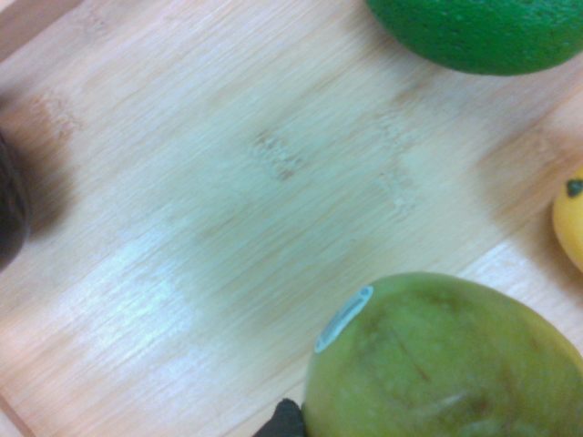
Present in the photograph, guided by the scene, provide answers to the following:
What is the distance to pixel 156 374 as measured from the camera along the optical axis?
229 millimetres

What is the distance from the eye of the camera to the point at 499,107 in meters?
0.226

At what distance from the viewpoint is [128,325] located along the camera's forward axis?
22.7 centimetres

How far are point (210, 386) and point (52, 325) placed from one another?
6.9 centimetres

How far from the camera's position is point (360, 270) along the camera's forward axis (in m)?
0.229

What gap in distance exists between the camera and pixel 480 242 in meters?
0.230

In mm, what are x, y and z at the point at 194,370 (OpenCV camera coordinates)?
(-41, 65, 230)

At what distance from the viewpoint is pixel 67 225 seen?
8.79 inches

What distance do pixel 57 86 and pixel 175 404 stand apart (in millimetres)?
137

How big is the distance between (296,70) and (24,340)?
15.5 centimetres

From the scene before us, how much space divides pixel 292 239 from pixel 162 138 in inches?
2.62

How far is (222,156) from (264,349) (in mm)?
82

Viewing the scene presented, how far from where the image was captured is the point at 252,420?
0.232 m

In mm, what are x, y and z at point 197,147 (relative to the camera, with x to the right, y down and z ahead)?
(-38, -27, 223)

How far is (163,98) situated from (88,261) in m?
0.072

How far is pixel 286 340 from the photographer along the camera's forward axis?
9.07 inches

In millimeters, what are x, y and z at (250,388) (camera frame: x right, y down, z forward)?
(-17, 73, 231)

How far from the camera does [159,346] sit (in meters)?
0.228
